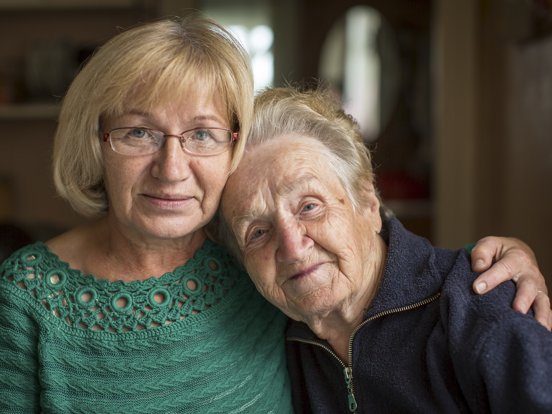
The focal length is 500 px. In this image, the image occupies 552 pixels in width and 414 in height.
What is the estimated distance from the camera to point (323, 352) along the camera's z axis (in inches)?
49.1

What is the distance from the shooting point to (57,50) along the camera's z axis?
3238 millimetres

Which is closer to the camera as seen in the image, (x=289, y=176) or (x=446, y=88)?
(x=289, y=176)

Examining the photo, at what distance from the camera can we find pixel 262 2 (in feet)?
13.4

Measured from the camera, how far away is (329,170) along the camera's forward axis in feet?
3.85

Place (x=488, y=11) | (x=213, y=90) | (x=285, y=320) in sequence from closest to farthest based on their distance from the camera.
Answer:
(x=213, y=90) → (x=285, y=320) → (x=488, y=11)

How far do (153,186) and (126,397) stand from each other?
47 centimetres

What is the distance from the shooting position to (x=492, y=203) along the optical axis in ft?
10.6

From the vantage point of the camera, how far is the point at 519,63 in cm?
268

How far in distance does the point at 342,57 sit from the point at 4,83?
8.12 feet

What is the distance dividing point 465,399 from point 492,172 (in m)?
2.50

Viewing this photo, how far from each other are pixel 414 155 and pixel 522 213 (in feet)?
4.86

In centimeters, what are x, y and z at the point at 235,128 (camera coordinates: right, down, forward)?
(-9, -18, 116)

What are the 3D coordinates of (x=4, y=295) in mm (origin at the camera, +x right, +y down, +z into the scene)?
(-608, 198, 1115)

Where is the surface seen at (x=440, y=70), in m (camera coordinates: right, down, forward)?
(1.19, -0.99, 3.63)

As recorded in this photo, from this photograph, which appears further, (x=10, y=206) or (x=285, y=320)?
(x=10, y=206)

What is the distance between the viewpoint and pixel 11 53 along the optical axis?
3.43 metres

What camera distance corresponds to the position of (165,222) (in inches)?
43.2

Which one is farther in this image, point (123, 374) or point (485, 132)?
point (485, 132)

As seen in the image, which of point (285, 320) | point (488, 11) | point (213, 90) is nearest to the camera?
point (213, 90)

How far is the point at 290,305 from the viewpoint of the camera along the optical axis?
45.1 inches

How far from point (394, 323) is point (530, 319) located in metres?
0.29

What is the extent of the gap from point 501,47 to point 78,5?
2.70 meters
